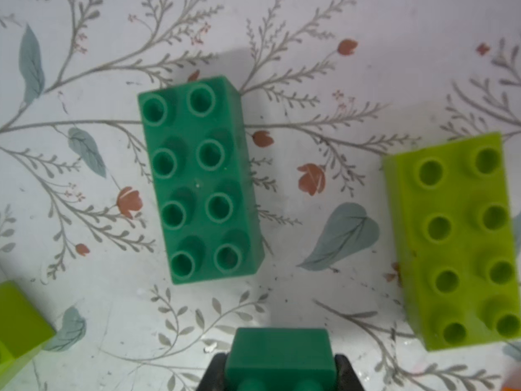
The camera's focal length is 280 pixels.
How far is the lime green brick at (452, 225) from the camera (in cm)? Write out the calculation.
Physical size ≈ 6.2 cm
Opposite edges: (441, 144), (470, 345)
Size in pixels = sqrt((470 - 441)^2 + (345 - 144)^2) = 203 px
Distance from the camera = focal length * physical size / size in pixels = 280 * 6.2 / 203 = 8.6 cm
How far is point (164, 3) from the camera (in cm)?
11.0
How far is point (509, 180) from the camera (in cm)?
10.5
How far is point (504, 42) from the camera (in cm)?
10.0
